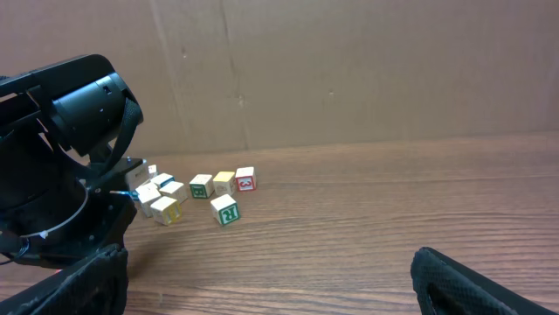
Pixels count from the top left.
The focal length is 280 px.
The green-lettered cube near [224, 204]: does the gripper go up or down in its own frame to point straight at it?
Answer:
down
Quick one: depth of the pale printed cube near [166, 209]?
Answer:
0.422 m
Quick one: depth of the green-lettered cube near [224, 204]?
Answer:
0.408 m
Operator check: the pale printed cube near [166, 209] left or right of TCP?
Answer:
left
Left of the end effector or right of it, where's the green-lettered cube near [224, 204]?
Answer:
left
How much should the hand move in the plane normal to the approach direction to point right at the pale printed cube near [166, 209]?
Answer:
left 0.167 m / down 0.176 m
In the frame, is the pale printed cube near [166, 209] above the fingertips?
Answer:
yes
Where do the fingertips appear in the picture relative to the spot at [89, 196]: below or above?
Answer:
below
